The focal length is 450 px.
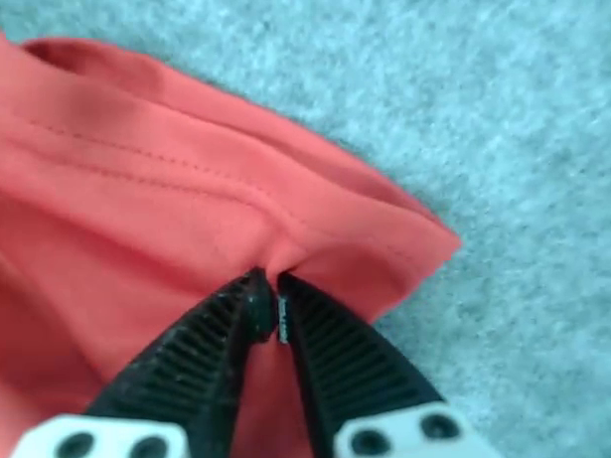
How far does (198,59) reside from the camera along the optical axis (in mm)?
95

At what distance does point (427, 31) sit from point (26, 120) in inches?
3.48

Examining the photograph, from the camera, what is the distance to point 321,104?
0.098m

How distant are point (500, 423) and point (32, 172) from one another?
0.491ft

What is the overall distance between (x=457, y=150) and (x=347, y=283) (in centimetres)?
4.3

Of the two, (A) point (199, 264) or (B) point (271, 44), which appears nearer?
(B) point (271, 44)

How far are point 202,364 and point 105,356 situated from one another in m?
0.054

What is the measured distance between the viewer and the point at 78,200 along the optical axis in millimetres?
110

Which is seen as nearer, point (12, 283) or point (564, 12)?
point (564, 12)

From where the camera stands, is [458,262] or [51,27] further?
[458,262]

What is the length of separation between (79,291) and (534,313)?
123 millimetres

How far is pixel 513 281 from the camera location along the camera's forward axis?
11.8 centimetres

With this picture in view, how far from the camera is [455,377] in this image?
0.134 m

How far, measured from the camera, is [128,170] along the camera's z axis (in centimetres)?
10.7

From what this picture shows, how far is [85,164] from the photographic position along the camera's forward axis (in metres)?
0.106

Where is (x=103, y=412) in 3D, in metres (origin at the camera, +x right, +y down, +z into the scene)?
(-0.036, 0.033, 0.082)

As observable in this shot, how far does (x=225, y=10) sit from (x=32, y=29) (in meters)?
0.042

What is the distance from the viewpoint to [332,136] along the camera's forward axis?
0.101 meters

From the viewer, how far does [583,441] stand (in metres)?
0.146

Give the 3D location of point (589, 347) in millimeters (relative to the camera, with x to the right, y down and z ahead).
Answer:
(80, 33, 128)

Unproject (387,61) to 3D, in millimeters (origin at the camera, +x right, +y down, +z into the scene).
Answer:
(17, -35, 93)
